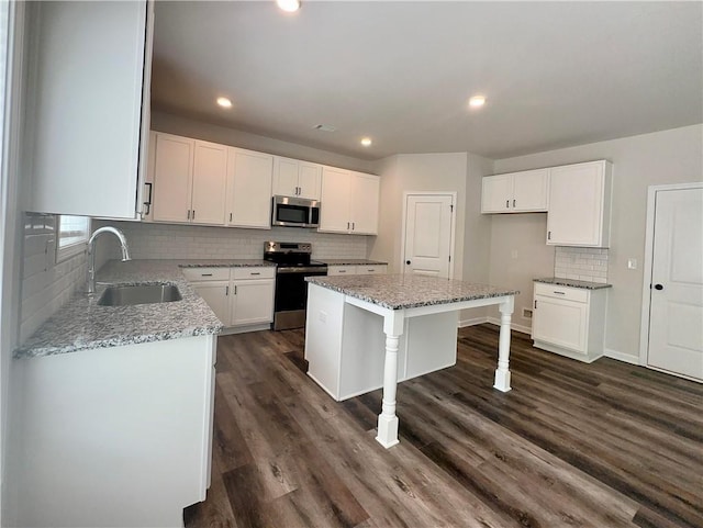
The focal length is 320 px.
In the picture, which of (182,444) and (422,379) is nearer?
(182,444)

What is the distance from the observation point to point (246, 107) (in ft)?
11.0

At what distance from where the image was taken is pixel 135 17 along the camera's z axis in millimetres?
1177

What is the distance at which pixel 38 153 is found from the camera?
1.08 metres

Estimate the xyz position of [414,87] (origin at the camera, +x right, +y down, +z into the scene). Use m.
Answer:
(0.54, -1.52, 2.72)

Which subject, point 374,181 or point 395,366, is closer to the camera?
point 395,366

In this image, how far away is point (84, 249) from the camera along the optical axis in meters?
2.09

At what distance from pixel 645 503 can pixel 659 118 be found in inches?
134

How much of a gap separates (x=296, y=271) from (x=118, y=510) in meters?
3.15

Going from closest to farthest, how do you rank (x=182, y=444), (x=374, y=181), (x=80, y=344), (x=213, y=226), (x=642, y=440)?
(x=80, y=344)
(x=182, y=444)
(x=642, y=440)
(x=213, y=226)
(x=374, y=181)

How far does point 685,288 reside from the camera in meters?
3.27

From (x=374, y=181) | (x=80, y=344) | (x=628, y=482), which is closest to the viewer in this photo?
(x=80, y=344)

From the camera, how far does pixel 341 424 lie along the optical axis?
7.15 feet

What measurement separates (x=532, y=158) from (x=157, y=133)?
479 centimetres

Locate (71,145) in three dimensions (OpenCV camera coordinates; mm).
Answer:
(-990, -420, 1119)

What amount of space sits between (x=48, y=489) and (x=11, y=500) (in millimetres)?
88

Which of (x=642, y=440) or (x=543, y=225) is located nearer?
(x=642, y=440)

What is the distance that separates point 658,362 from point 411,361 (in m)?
2.82

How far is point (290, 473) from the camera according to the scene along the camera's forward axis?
5.60ft

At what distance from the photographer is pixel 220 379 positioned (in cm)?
274

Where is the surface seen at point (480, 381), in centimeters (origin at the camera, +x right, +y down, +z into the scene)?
(120, 109, 293)

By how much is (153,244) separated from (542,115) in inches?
179

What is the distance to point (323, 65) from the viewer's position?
244 cm
